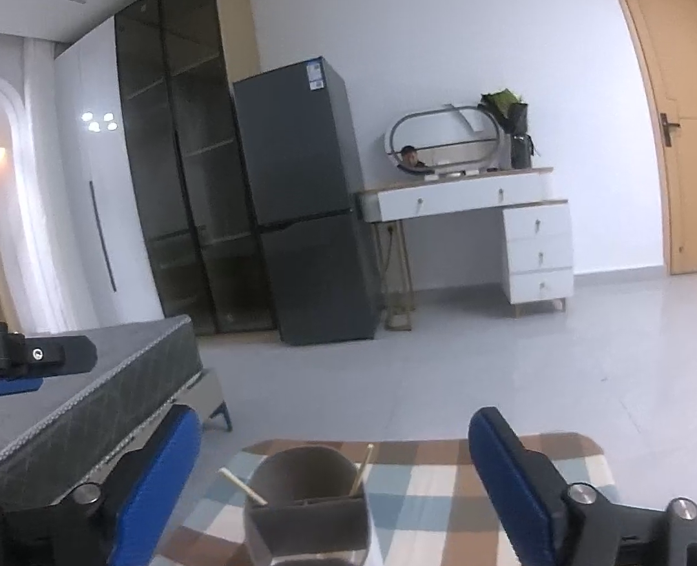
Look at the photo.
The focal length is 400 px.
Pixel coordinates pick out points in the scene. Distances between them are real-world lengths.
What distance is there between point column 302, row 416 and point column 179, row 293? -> 4.3 feet
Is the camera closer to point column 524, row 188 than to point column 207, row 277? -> yep
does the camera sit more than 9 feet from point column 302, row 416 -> nope
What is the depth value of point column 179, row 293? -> 7.4 feet
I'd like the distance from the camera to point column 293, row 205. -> 6.1 feet
